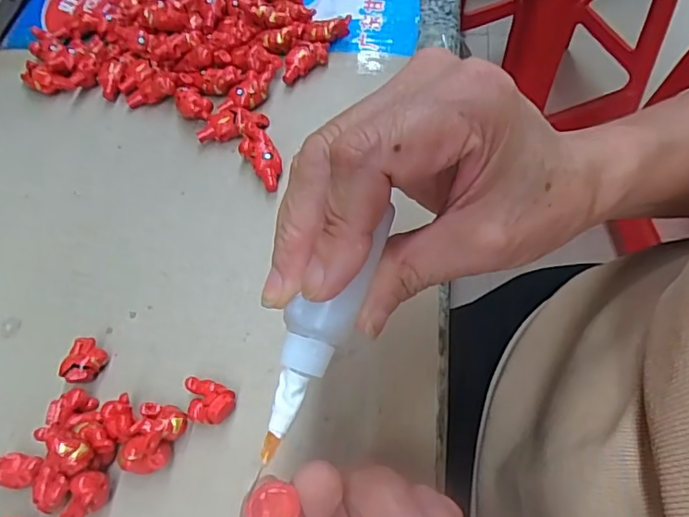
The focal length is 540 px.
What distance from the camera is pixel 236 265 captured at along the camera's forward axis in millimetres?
286

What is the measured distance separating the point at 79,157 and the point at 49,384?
0.141 m

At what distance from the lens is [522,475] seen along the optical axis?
0.274 metres

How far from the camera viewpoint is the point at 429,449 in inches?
9.70

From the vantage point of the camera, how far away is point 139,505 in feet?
0.766

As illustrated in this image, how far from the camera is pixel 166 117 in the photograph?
343mm

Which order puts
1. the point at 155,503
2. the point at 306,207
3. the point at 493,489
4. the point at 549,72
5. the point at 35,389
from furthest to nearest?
the point at 549,72, the point at 493,489, the point at 35,389, the point at 155,503, the point at 306,207

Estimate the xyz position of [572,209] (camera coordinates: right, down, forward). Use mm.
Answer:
(78, -17, 184)

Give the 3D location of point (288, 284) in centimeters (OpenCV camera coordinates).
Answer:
(-1.8, 0.8, 17.7)

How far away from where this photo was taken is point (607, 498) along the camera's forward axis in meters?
0.229

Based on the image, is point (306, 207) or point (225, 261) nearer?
point (306, 207)

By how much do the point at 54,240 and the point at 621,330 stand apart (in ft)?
1.008

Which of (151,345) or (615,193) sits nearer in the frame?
(615,193)

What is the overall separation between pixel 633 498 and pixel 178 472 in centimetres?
19.3

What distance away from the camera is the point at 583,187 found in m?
0.187

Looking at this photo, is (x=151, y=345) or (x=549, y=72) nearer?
(x=151, y=345)

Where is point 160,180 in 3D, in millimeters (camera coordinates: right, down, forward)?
(-109, -46, 319)

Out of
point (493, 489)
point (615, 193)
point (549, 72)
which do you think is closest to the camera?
point (615, 193)

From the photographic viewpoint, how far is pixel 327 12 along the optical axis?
37.9 cm

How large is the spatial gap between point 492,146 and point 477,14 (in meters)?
1.250

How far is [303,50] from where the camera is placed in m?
0.343

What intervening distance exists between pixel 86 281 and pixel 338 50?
0.217 m

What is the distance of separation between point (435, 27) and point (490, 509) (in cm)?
31.4
